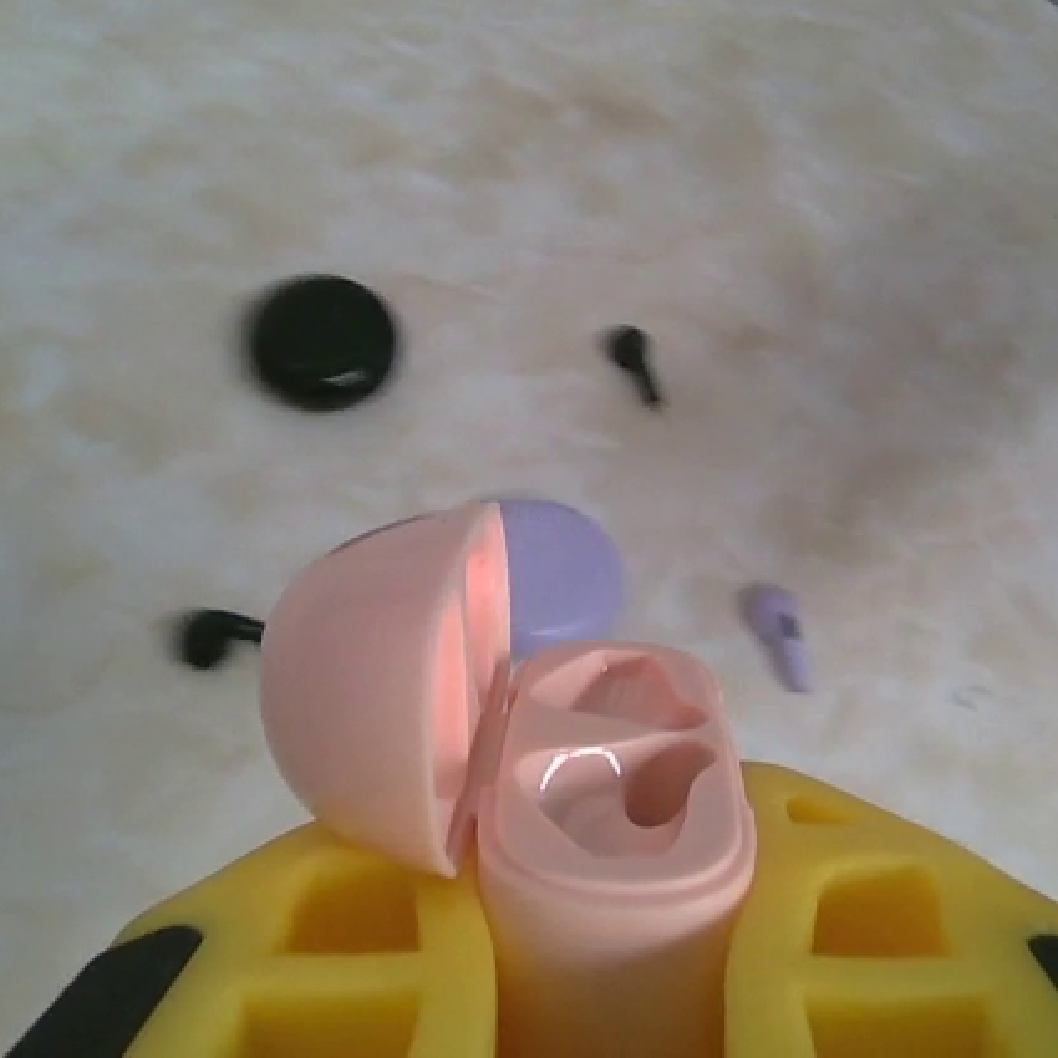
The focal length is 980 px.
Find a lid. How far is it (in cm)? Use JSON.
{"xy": [384, 648], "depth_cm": 6.8}
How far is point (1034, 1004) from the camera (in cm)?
5.8
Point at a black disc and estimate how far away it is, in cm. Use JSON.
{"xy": [324, 337], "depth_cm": 30.8}
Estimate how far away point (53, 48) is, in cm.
37.2
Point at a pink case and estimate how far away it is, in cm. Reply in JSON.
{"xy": [588, 772], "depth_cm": 8.1}
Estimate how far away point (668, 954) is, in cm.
6.7
